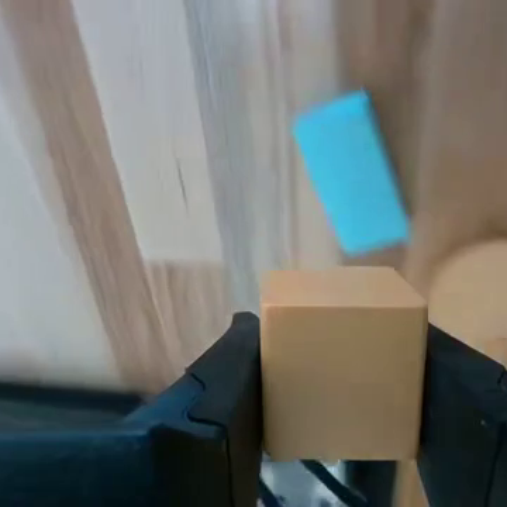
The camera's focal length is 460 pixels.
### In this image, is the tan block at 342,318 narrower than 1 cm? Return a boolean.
False

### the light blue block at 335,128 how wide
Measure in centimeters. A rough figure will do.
It measures about 3 cm.

